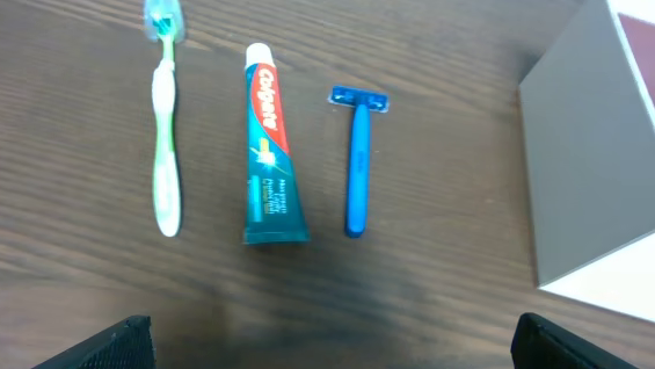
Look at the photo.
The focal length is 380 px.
1. When the green toothbrush at 166,131 is pulled away from the blue razor at 355,167, which side of the green toothbrush at 166,131 goes first, right or left?
left
2. From the camera's view, is the claim 'the green toothbrush at 166,131 is not left of the toothpaste tube at 268,156' mistaken?
yes
